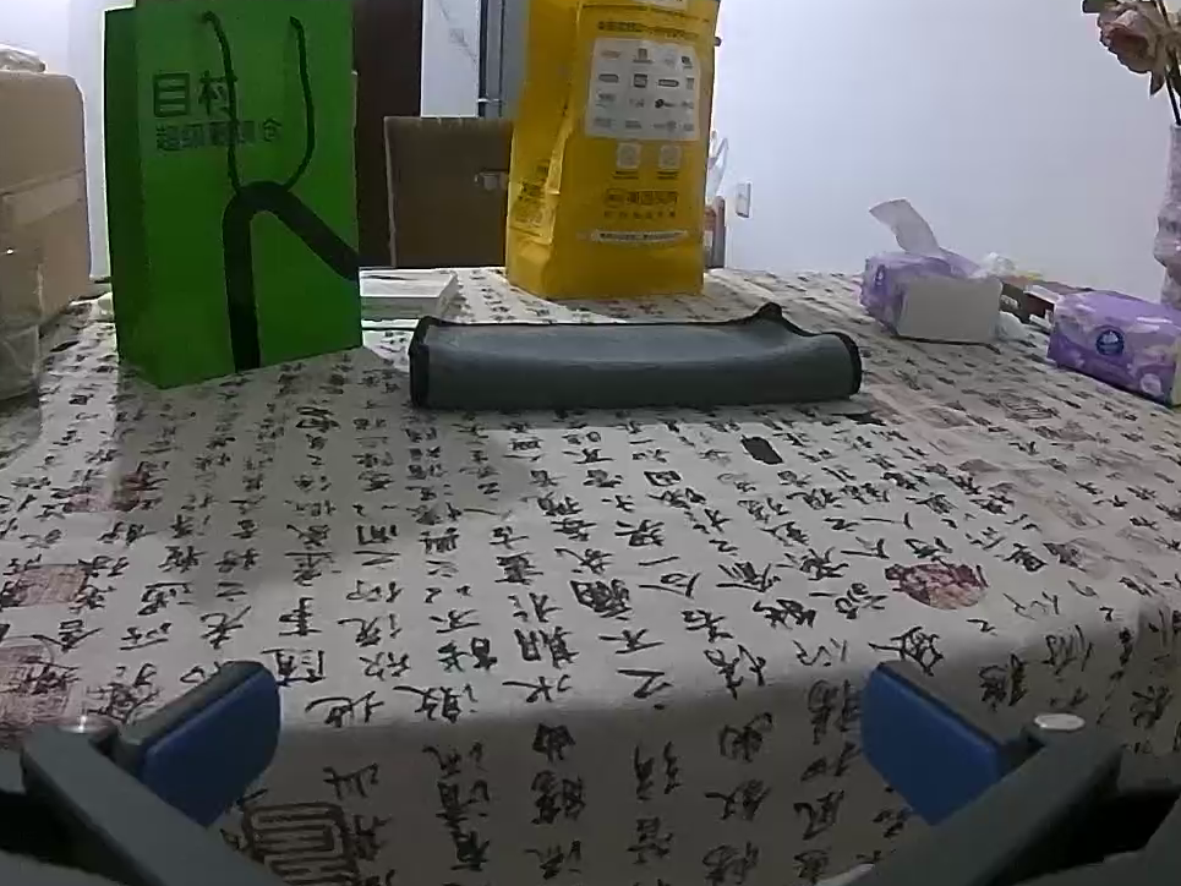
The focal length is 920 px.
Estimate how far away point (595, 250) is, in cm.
87.1
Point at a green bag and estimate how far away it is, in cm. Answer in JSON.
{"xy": [227, 129], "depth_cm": 57.4}
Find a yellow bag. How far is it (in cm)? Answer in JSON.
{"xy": [608, 151], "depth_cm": 82.4}
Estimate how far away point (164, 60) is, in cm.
53.0
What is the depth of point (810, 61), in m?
1.870
